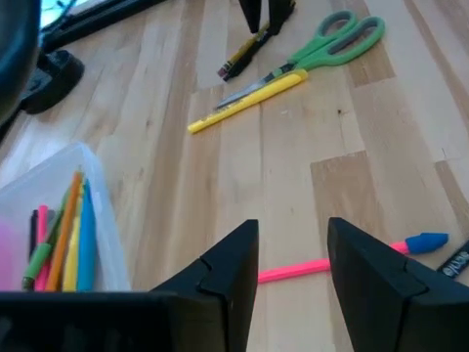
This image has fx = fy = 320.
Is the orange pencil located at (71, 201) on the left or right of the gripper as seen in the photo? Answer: Left
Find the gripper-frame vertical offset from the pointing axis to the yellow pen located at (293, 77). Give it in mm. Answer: Up 43 mm
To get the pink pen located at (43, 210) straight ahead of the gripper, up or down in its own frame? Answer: Down
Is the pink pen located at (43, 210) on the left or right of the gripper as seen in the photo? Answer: Left
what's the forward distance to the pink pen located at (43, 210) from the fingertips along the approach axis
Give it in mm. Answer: 212 mm
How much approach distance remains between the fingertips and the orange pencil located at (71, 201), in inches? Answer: 8.0 in
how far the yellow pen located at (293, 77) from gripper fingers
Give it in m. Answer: 0.246 m
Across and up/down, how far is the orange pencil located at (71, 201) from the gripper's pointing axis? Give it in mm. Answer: Left 214 mm, down 78 mm
